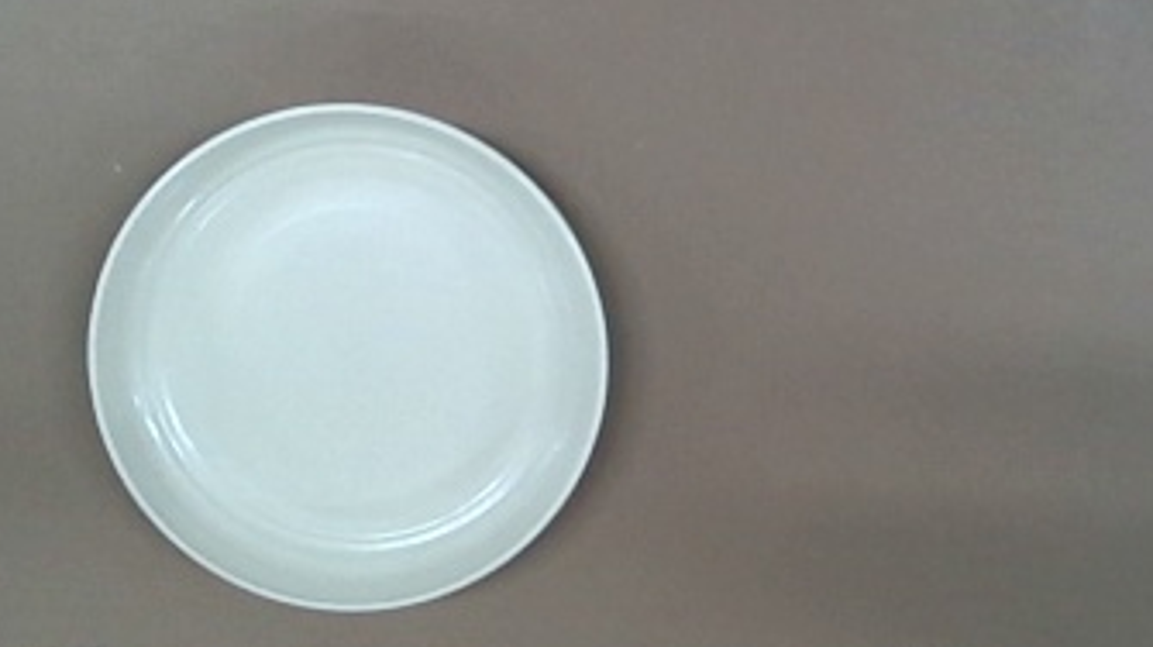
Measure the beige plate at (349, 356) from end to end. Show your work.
Physical size ≈ 19.9 cm
Edges: (87, 357), (607, 357)
Size in pixels = 607 - 87 = 520 px
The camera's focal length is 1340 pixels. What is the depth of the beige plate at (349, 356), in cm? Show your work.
Distance = focal length · physical size / size in pixels = 1340 · 19.9 / 520 = 51.3 cm
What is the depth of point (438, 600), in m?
0.546
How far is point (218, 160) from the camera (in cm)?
50.5
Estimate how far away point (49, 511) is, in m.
0.541
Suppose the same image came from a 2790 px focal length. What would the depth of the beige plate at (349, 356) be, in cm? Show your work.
Distance = focal length · physical size / size in pixels = 2790 · 19.9 / 520 = 106.8 cm
